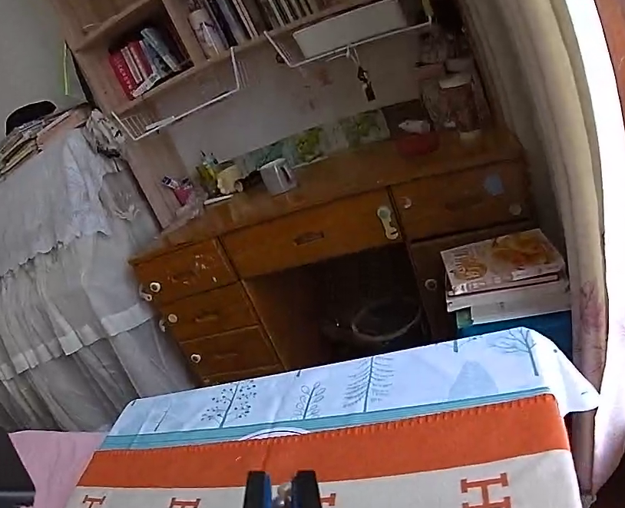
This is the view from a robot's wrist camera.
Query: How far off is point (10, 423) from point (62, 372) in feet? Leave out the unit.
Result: 2.3
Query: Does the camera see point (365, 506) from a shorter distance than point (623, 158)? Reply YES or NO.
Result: YES
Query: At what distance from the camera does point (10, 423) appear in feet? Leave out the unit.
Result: 6.2
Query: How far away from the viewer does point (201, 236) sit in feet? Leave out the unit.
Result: 4.4
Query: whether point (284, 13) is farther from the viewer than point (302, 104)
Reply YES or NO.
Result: NO
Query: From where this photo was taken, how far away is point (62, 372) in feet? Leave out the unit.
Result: 5.2
